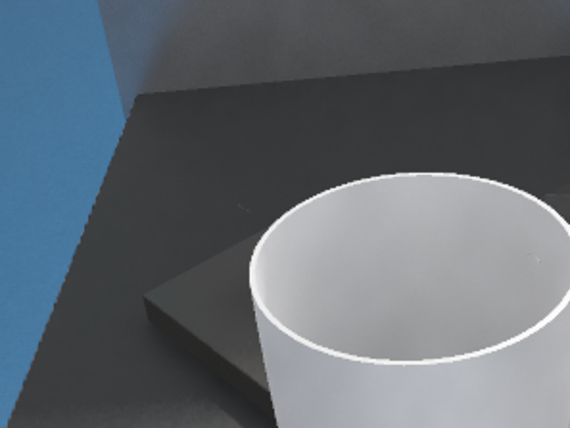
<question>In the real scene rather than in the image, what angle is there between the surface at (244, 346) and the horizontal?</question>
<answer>0°</answer>
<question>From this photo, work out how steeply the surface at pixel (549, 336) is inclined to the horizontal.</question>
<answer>90°</answer>
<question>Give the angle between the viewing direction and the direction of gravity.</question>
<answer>58°</answer>
